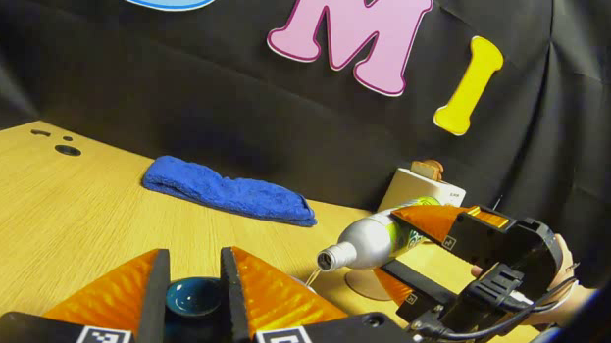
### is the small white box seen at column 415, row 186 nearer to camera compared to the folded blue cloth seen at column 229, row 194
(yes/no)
No.

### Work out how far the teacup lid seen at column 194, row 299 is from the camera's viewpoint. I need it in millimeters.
Roughly 118 mm.

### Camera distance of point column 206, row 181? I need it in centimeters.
Roughly 65.2 cm.

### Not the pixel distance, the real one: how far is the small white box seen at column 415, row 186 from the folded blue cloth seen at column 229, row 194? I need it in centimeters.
Roughly 51.0 cm in a straight line.

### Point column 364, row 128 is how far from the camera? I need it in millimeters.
It's 823 mm away.

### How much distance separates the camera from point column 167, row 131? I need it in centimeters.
It's roughly 67.5 cm from the lens.

